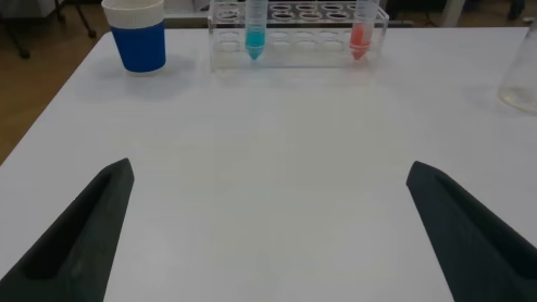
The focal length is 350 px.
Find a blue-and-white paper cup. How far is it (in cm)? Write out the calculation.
Position in the image: (134, 23)
Opposite edges: (112, 33), (163, 31)
Apparent size = sqrt((163 - 112)^2 + (33 - 31)^2) = 51 px
Real size ≈ 6.4 cm
Depth = focal length * real size / apparent size = 350 * 6.4 / 51 = 43.9 cm
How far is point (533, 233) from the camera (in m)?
0.286
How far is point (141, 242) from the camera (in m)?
0.279
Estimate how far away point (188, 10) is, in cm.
198.7
